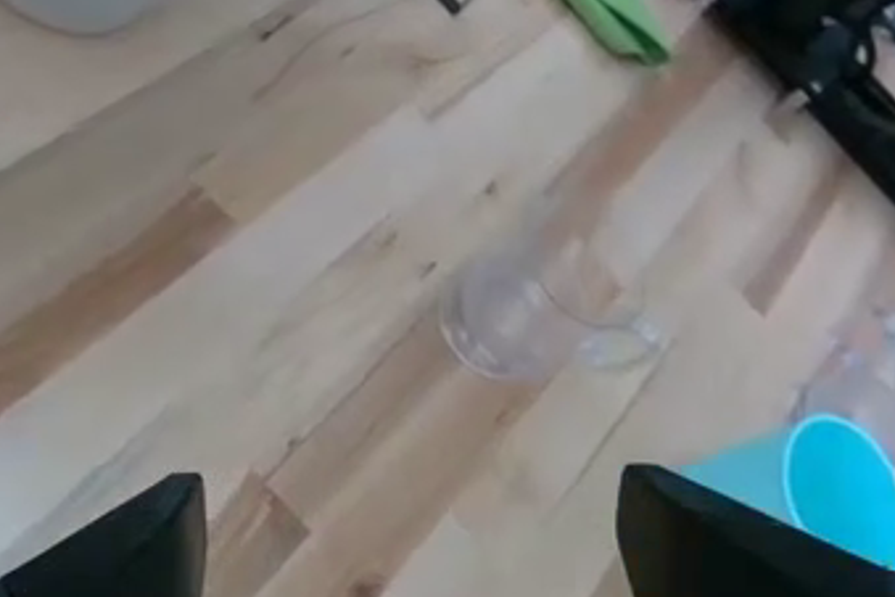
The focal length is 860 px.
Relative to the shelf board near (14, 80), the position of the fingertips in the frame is lower.
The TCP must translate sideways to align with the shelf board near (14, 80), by 103 mm left.
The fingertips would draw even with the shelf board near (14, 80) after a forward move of 164 mm.
